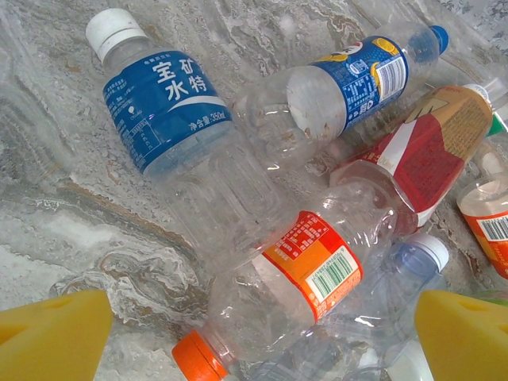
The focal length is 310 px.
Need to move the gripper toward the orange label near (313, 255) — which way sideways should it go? right
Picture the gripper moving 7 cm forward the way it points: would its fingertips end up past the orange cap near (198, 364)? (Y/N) Y.
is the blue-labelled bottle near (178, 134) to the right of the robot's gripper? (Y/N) N.
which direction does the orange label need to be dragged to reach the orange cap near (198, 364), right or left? left
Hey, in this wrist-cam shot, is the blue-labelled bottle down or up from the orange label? up
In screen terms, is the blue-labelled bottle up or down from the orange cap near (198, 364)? up
